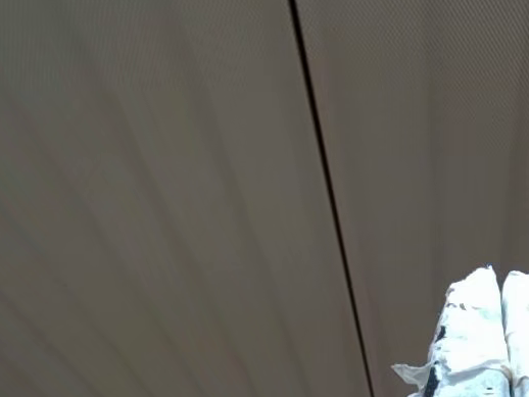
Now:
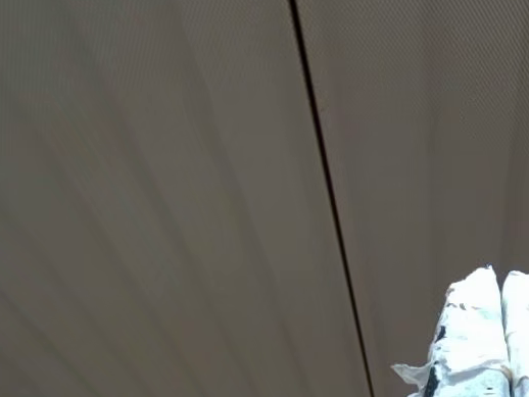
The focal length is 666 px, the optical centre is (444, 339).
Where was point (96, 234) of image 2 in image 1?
[94, 234]
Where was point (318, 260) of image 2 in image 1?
[317, 260]
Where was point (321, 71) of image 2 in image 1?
[320, 71]
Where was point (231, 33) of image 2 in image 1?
[229, 32]
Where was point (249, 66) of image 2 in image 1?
[248, 66]
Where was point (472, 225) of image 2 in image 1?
[472, 225]
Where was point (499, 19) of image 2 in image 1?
[500, 19]
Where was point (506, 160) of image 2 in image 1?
[506, 160]
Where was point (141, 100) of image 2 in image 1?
[139, 100]
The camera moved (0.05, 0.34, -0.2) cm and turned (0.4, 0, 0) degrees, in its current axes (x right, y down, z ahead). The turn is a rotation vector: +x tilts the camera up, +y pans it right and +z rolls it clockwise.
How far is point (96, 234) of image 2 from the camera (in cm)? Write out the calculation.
Same point in image 1: (94, 234)
Lens distortion: small
With the camera's turn undone = (94, 234) rotated by (-0.4, 0, 0) degrees = (94, 239)
Shift in y = 239 - 234 = 5 px, too small to triangulate
Depth by eye: about 40.7 cm
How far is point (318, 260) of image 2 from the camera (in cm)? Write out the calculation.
Same point in image 1: (317, 260)
Lens distortion: small
With the camera's turn undone = (317, 260) rotated by (-0.4, 0, 0) degrees = (317, 265)
Shift in y = 265 - 260 = 5 px, too small to triangulate
Depth by eye: about 43.8 cm
